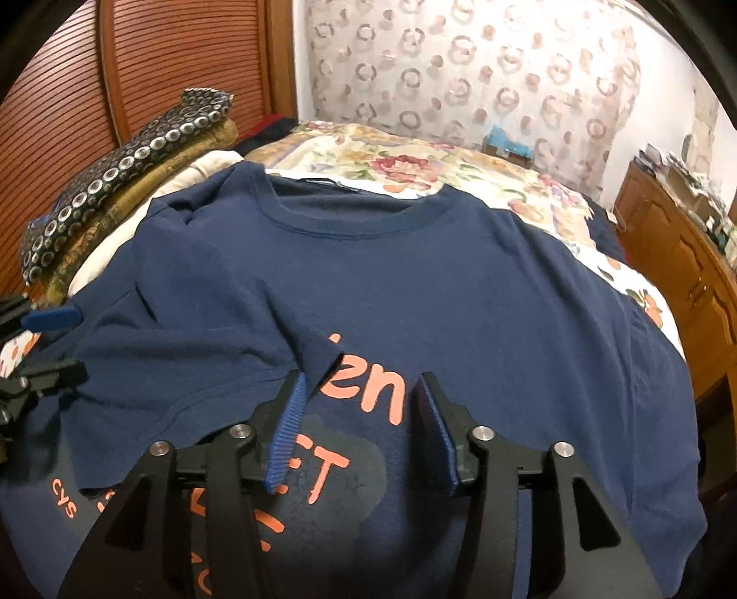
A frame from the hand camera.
Question: Pick the nearer of the spot at pixel (453,448) and the spot at pixel (500,352).
Answer: spot at pixel (453,448)

Question: Camera distance of the spot at pixel (305,546) in cm? Round it.
Answer: 8

Question: How do the spot at pixel (435,123) and the spot at pixel (410,535) compare, which is closer to the camera?
Answer: spot at pixel (410,535)

Question: Range to the spot at pixel (175,343) in cm? Round it.
Answer: 12

Question: i need the depth for the spot at pixel (405,286)
[cm] Round it.
Answer: 16

Question: Between the spot at pixel (175,343) and the spot at pixel (500,352), what's the distance in cm? Round it.
Answer: 17

